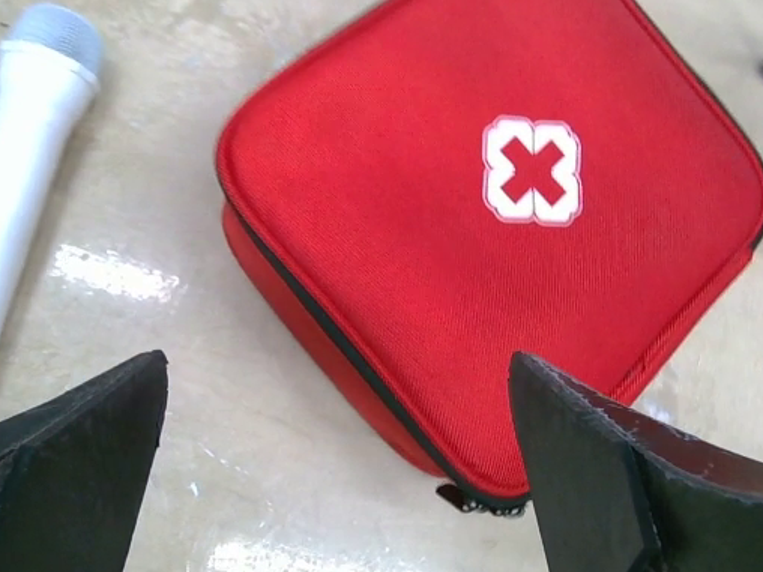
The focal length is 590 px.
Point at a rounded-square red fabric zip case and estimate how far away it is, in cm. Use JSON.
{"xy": [494, 173], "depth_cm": 28.0}
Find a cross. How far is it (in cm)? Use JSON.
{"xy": [533, 167], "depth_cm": 28.6}
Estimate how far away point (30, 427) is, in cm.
9.5
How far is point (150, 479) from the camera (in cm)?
30.4
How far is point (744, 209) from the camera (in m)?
0.317
